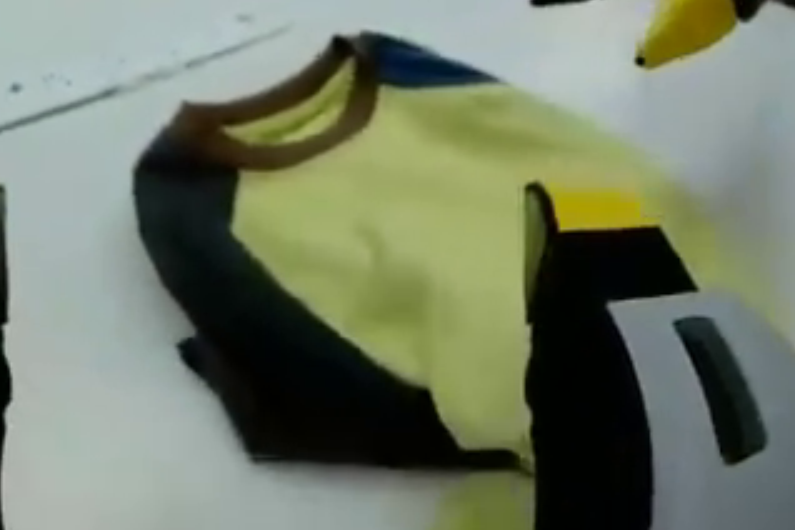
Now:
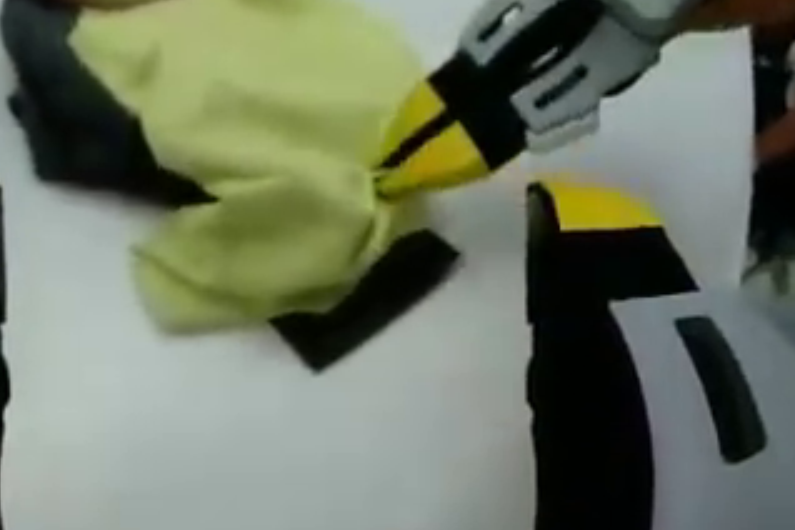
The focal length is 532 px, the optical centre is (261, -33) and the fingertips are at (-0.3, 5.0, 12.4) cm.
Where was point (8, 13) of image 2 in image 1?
[146, 202]
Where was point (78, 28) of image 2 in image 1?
[240, 206]
